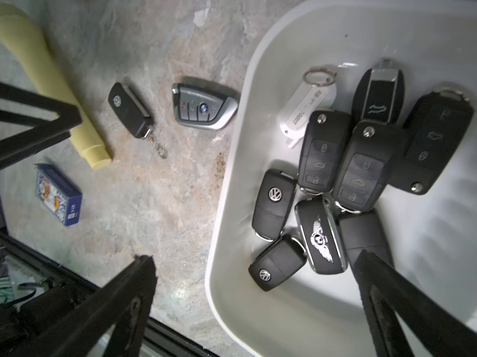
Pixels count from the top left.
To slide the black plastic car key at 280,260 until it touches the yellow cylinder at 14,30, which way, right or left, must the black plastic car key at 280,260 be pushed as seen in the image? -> left
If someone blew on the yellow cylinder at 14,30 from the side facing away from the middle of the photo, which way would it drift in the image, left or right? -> right
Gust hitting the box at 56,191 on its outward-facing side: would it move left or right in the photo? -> right
